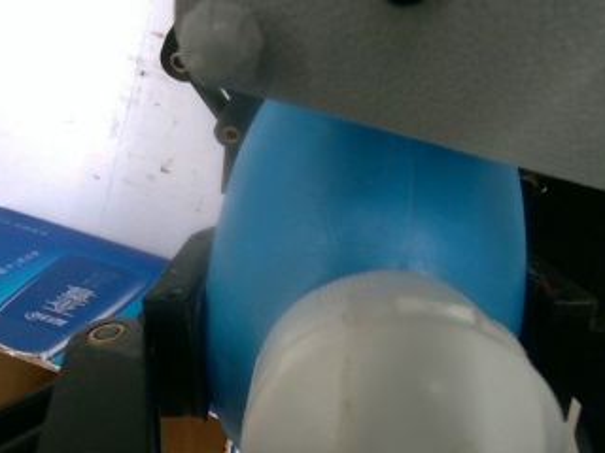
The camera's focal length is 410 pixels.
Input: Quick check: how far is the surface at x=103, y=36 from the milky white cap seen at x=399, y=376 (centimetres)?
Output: approx. 35.3 centimetres
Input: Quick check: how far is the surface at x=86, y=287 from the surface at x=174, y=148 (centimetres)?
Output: approx. 12.8 centimetres
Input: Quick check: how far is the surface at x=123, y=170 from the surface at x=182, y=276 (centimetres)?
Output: approx. 29.4 centimetres
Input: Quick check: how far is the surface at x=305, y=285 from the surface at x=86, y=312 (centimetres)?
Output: approx. 23.5 centimetres
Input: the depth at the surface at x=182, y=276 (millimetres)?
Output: approx. 82 millimetres
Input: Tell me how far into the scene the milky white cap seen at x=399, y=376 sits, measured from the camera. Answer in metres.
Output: approx. 0.048 metres
